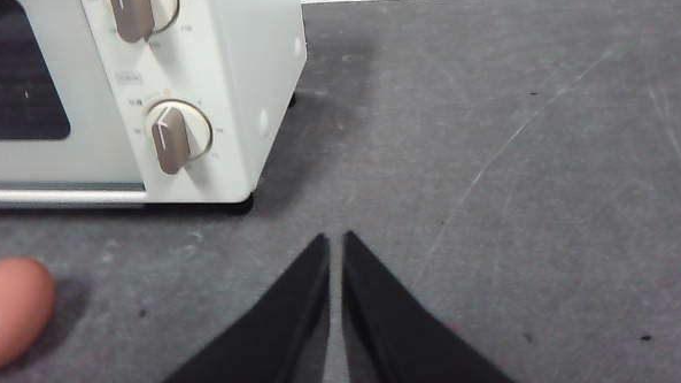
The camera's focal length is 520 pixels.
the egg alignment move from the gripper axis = 15.5 cm left / 9.5 cm down.
